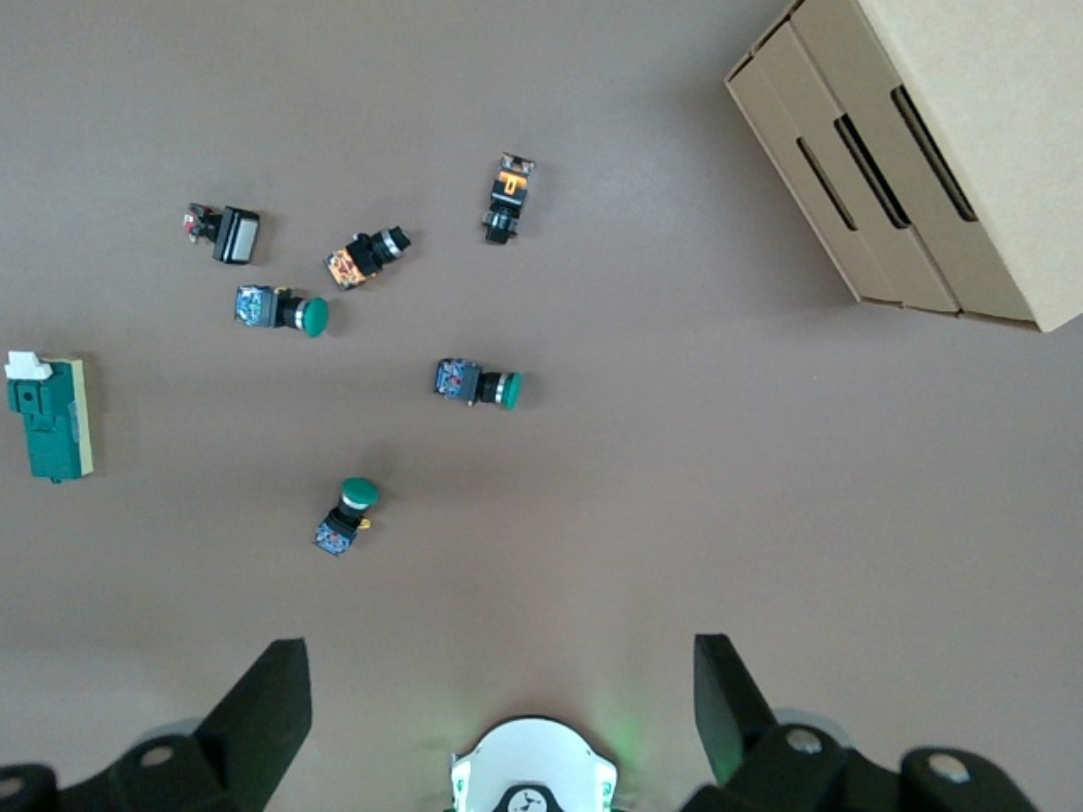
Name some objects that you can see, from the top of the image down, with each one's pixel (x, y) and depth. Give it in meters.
beige drawer cabinet: [933, 149], 0.363 m
teal box: [51, 408], 0.629 m

